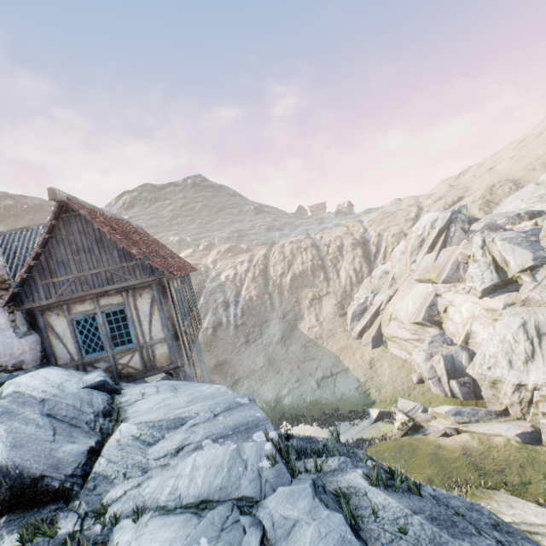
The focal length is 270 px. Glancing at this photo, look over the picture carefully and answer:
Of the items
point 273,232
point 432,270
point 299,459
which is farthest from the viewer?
point 273,232

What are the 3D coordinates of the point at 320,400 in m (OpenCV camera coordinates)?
(3.78, 10.18, 21.80)

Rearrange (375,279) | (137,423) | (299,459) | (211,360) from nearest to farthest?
(299,459) → (137,423) → (211,360) → (375,279)

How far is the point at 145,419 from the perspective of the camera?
5684mm

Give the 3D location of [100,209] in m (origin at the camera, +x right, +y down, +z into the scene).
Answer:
(-6.45, -2.37, 10.20)

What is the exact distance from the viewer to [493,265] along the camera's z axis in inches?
810

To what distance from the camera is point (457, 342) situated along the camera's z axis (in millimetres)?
20422

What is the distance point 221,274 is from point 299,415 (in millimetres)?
30746

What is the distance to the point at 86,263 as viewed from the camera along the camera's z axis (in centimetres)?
833

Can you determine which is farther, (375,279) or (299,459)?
(375,279)

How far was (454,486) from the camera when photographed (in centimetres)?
1123

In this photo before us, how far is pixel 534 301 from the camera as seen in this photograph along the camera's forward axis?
17.6 metres

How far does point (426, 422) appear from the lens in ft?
55.0

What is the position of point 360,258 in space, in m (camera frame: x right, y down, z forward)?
(12.81, -2.06, 40.00)

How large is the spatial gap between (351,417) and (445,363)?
7788 millimetres

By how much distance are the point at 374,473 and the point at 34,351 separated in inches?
375

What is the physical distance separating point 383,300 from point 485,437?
53.9 ft

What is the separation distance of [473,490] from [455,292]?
15642 millimetres

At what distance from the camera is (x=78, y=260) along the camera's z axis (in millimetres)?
8289

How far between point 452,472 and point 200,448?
13466 mm

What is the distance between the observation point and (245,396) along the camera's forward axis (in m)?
5.83

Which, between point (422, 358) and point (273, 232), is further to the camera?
point (273, 232)

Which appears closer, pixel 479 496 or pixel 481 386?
pixel 479 496
